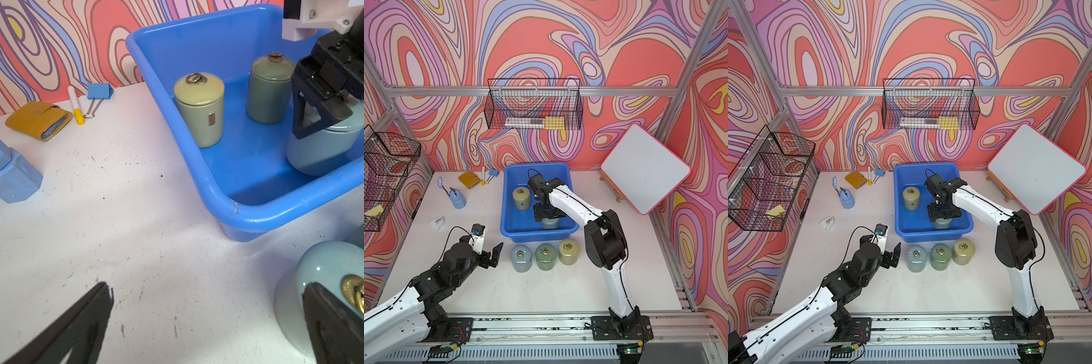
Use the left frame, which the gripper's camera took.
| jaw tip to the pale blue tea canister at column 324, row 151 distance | 24 cm. |
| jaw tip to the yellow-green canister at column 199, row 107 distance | 25 cm. |
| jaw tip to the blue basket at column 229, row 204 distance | 7 cm. |
